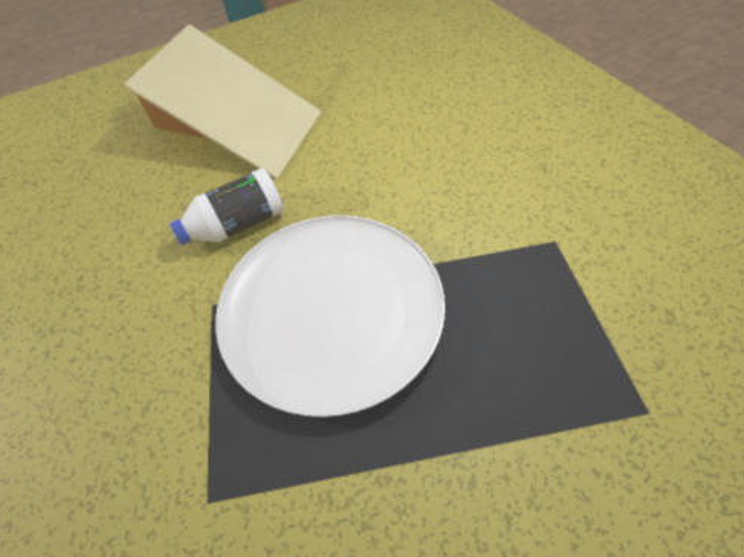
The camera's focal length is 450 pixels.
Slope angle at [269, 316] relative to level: 0°
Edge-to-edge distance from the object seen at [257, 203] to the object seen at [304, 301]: 2.9 centimeters
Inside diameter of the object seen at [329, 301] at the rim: 23.8 centimeters
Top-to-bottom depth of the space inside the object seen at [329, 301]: 1.9 centimeters
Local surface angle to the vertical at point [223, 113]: 60°
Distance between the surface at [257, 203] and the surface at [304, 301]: 13.4 centimeters
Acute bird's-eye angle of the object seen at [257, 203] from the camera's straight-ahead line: 63°
